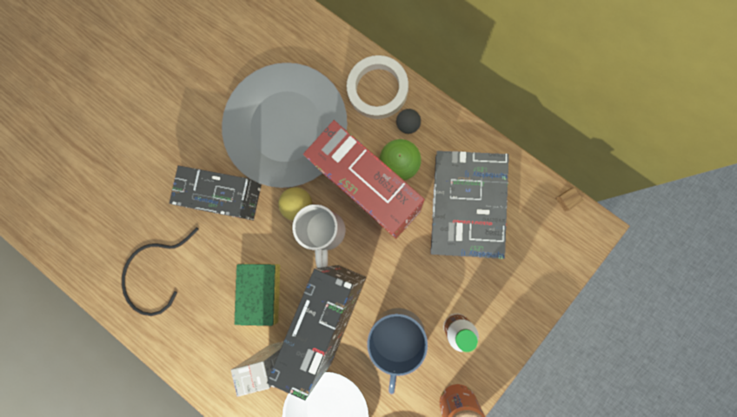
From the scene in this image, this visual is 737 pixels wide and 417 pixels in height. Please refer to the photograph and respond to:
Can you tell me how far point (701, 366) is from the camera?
145.7 cm

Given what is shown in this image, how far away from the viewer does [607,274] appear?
4.934 ft

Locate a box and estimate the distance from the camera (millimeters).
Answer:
(215, 193), 770 millimeters

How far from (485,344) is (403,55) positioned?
26.87 inches

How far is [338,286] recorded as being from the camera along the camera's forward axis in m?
0.601

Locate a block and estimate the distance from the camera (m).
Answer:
(569,199), 0.771 m

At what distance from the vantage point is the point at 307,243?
2.516 feet

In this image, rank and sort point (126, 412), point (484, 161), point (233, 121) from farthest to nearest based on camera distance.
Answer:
point (126, 412) > point (233, 121) > point (484, 161)

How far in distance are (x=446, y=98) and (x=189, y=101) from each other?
0.464 meters

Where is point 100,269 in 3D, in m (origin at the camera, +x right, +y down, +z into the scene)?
(-0.478, 0.109, 0.851)

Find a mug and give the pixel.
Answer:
(397, 343)

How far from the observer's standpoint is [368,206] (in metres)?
0.623

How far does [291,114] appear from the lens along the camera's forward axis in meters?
0.846

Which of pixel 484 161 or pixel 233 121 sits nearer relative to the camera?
pixel 484 161

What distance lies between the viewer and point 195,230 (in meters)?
0.838

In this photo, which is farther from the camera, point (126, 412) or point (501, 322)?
point (126, 412)

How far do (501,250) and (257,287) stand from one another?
1.325 ft

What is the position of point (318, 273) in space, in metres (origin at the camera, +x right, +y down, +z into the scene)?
(-0.063, 0.082, 0.604)

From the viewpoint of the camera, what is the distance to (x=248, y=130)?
84.9 centimetres

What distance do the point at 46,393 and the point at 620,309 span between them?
152.8 centimetres
